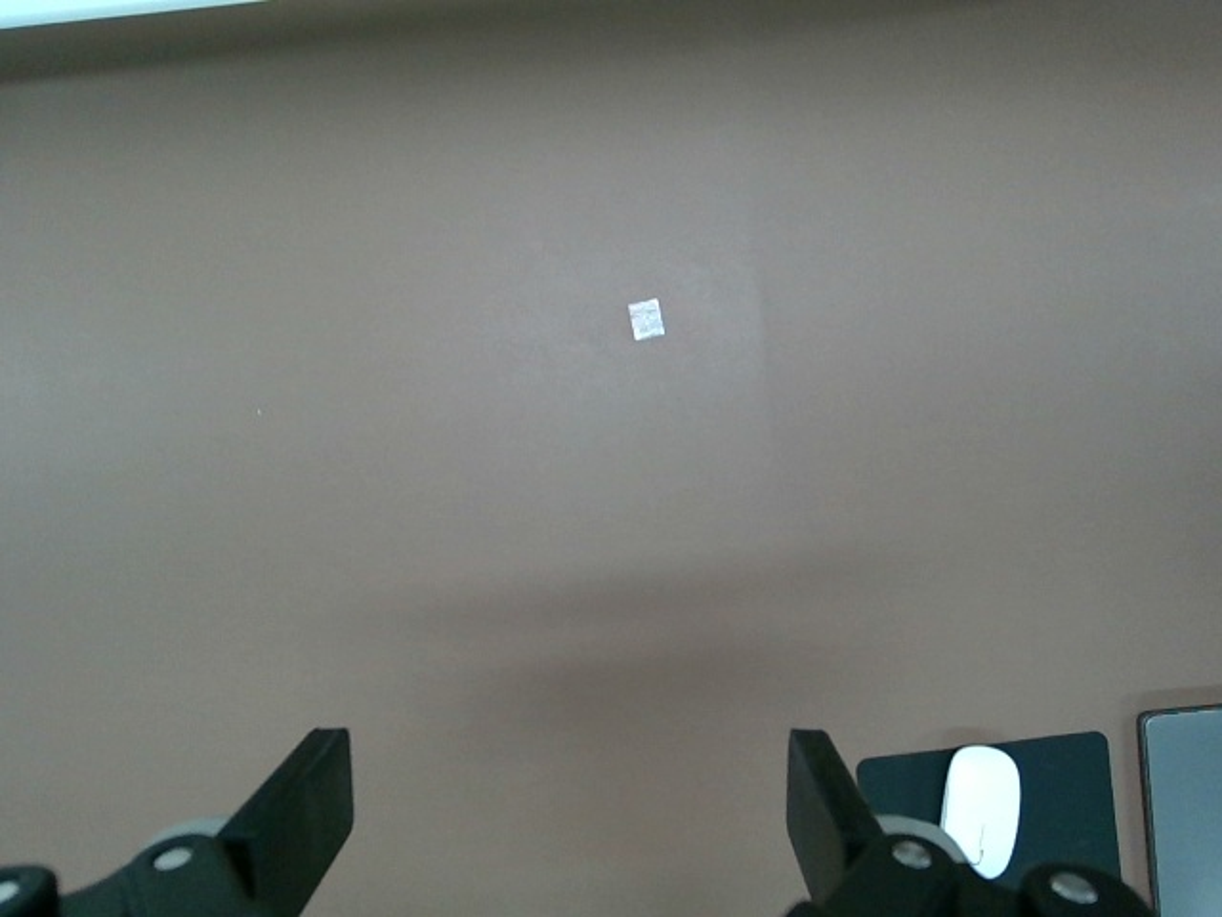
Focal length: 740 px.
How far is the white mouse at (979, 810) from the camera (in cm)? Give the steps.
Real size: about 6.2 cm
Endpoints: (942, 806), (1017, 815)
Size in the image = sqrt((1017 - 942)^2 + (815 - 806)^2) = 76 px
Depth = focal length * real size / size in the image = 740 * 6.2 / 76 = 60.4 cm
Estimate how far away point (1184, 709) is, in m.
0.600
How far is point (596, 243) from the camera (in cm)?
59.1
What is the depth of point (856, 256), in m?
0.586
